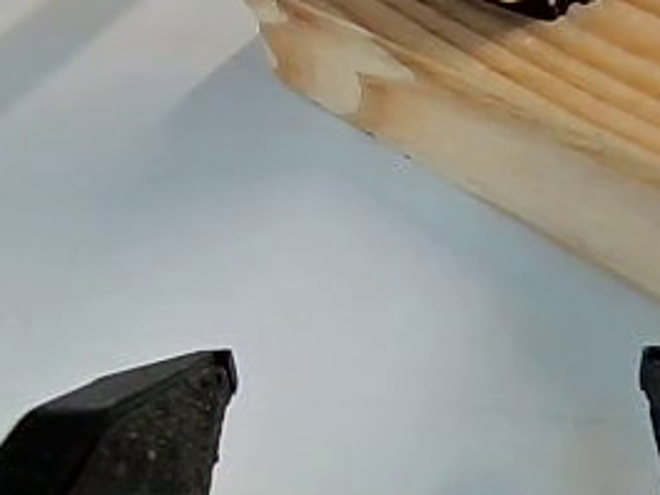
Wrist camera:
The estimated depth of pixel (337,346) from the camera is 5.4 in.
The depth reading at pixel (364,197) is 6.1 in.
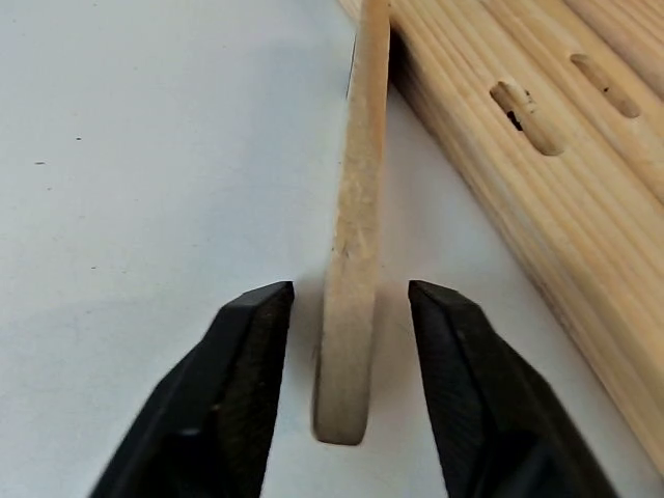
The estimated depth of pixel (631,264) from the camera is 3.6 in.
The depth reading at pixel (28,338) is 3.7 in.
